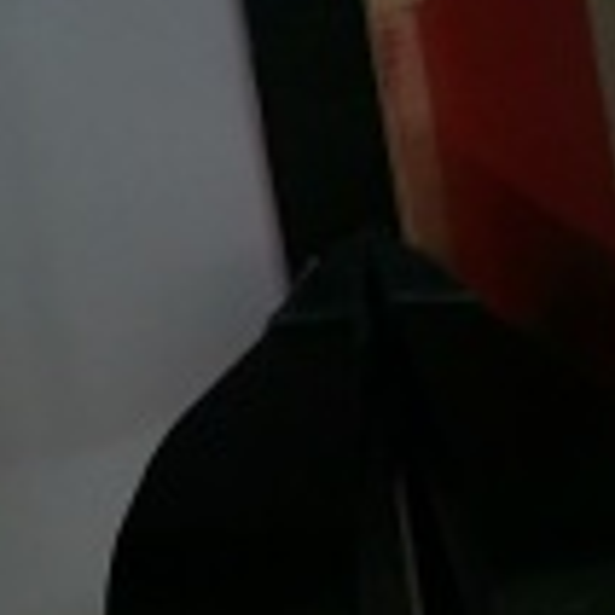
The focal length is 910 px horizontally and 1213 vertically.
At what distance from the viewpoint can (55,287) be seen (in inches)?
7.17

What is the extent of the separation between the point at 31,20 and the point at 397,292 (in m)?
0.101

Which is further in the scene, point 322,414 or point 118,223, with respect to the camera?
point 118,223

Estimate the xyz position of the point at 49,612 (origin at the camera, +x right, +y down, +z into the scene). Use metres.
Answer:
(-0.050, 0.044, 0.181)

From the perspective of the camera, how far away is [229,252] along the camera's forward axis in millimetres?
188

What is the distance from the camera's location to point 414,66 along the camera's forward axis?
19.0 cm

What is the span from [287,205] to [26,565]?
0.074m

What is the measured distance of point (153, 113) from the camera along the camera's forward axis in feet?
0.609

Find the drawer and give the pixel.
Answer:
[490, 89]

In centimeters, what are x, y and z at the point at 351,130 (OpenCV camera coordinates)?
(0.9, -2.9, 19.2)

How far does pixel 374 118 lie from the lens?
0.193m

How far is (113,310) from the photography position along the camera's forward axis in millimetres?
184

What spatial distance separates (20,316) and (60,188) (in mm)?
21

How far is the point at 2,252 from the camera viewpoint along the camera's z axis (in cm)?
18.0

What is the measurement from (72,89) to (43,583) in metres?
0.073

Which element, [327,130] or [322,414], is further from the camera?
[327,130]

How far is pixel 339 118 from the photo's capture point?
193mm
